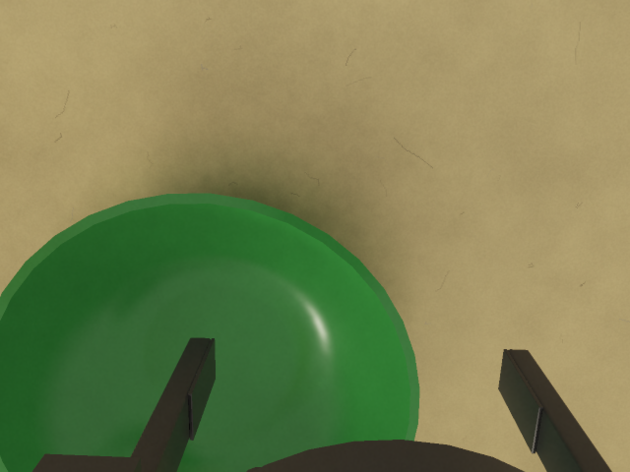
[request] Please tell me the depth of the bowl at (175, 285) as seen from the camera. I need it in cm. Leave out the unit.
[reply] 20.8
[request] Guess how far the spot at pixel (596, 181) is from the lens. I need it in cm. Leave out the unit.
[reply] 20.8
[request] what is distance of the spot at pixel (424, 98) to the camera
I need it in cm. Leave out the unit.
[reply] 19.9
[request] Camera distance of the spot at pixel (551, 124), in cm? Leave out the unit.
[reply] 20.3
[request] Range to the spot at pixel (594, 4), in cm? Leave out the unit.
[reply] 19.4
